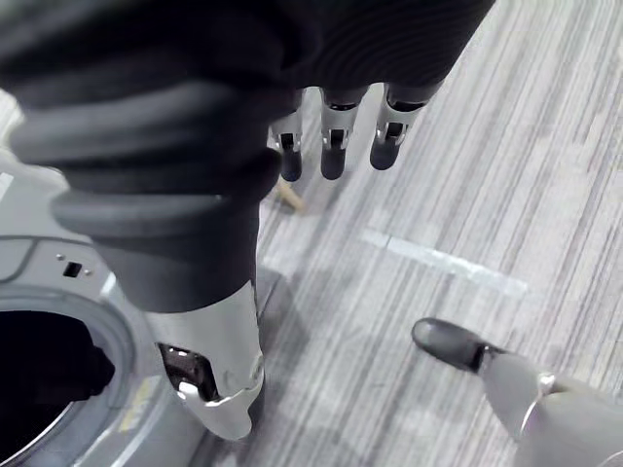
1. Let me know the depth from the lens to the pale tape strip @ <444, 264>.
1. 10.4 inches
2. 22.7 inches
2.
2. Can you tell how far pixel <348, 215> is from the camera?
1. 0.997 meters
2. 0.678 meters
2.
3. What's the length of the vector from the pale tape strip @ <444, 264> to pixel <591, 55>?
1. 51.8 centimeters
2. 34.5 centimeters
1.
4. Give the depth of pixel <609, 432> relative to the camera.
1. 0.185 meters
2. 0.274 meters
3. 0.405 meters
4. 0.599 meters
1.
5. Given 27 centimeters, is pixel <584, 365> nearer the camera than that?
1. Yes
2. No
2.
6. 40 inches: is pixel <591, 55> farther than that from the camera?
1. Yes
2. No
2.
